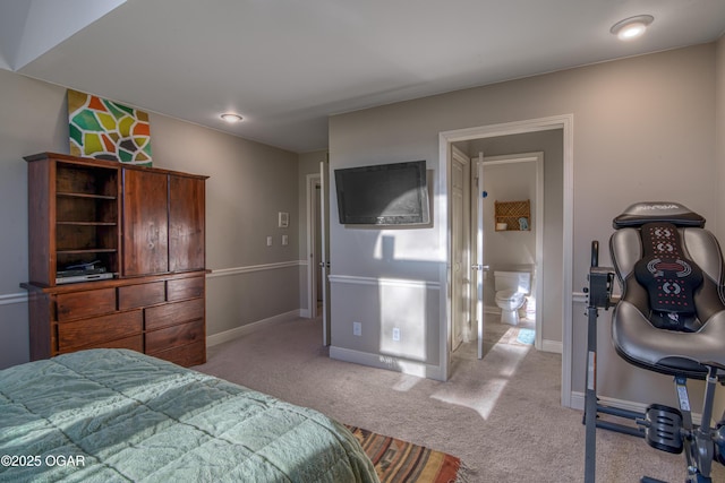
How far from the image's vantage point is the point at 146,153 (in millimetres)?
3451

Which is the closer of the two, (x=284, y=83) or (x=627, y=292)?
(x=627, y=292)

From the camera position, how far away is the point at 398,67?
2604 mm

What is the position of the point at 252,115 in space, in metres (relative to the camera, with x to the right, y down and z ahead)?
(-1.13, -1.28, 3.67)

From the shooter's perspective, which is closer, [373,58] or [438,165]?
[373,58]

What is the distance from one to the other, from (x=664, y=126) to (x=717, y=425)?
179 centimetres

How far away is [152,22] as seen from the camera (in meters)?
2.01

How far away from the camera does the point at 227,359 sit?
12.0 feet

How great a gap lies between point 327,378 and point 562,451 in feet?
5.97

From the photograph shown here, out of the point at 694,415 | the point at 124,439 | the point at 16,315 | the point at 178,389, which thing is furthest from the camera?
the point at 16,315

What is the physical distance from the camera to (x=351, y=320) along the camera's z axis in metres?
3.62

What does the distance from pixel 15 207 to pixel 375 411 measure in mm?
3088

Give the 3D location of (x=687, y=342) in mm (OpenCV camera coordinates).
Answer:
(1429, 444, 1585)

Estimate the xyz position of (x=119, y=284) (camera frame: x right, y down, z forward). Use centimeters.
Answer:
(-194, 34, 288)

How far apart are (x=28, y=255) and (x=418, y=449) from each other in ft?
10.4

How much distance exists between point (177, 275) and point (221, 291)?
0.97 metres

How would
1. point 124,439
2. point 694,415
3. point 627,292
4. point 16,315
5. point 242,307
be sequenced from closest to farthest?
point 124,439, point 627,292, point 694,415, point 16,315, point 242,307

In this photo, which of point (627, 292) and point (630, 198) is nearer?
point (627, 292)

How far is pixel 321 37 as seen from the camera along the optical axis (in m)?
2.20

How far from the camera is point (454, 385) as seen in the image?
9.96ft

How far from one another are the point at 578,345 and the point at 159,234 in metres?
3.52

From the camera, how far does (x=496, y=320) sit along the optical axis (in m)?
5.12

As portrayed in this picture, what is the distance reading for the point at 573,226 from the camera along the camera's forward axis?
258 centimetres
